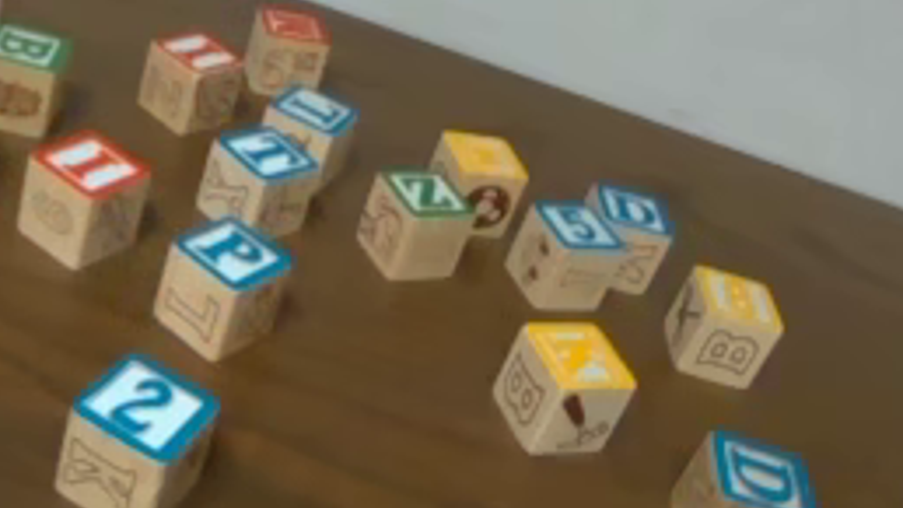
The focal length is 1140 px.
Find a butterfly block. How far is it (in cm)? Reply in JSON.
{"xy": [561, 383], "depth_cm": 35.3}
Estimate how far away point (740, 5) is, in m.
0.58
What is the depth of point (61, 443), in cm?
31.6
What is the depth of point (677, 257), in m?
0.50
